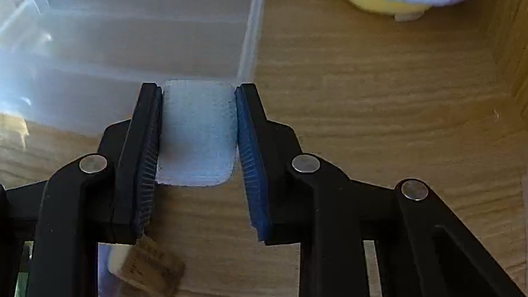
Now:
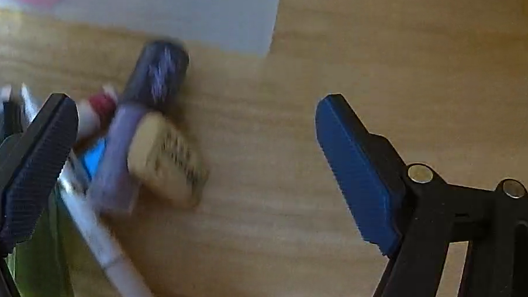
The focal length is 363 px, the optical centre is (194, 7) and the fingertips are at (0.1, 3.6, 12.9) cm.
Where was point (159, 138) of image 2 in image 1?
[134, 247]
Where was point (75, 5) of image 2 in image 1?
[64, 114]
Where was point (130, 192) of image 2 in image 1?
[113, 286]
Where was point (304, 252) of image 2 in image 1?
out of view
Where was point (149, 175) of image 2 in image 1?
[127, 275]
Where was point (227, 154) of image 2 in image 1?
[202, 250]
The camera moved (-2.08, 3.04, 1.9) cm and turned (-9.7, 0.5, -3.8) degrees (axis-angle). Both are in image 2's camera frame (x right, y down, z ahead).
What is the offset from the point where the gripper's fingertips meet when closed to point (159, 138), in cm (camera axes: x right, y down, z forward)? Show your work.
Match in image 1: (134, 247)
Lens distortion: too large to triangulate
Depth by eye ≈ 13.5 cm
Right of the camera ≈ -1.4 cm
Down from the camera ≈ 5.1 cm
From the fingertips = (right, down, depth) − fingertips = (-1.4, 5.1, 13.5) − (0.1, 3.6, 12.9) = (-1.5, 1.5, 0.6) cm
Between the fingers? maybe
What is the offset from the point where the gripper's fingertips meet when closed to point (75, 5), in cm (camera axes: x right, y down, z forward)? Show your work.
Match in image 1: (64, 114)
Lens distortion: too large to triangulate
Depth by eye ≈ 21.7 cm
Right of the camera ≈ -7.4 cm
Down from the camera ≈ -0.1 cm
From the fingertips = (right, down, depth) − fingertips = (-7.4, -0.1, 21.7) − (0.1, 3.6, 12.9) = (-7.5, -3.7, 8.8) cm
Between the fingers? no
